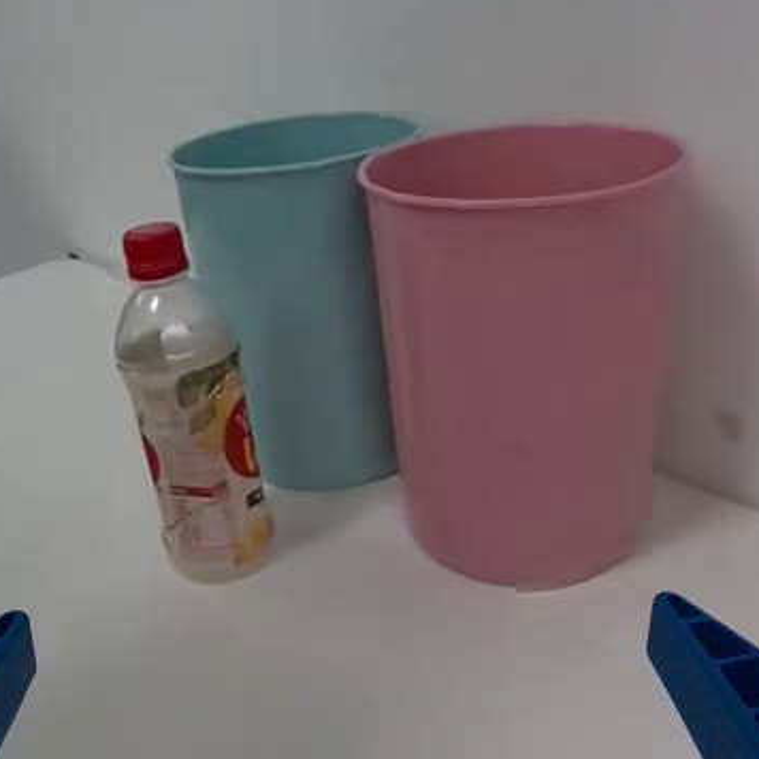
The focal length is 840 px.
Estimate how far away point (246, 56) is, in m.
0.69
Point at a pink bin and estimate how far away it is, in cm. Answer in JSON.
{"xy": [519, 342], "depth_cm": 39.8}
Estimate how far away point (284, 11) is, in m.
0.63
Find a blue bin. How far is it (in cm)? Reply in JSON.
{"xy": [297, 301], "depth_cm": 50.5}
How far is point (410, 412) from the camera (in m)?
0.47
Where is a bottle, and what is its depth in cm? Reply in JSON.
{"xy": [195, 438], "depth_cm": 45.3}
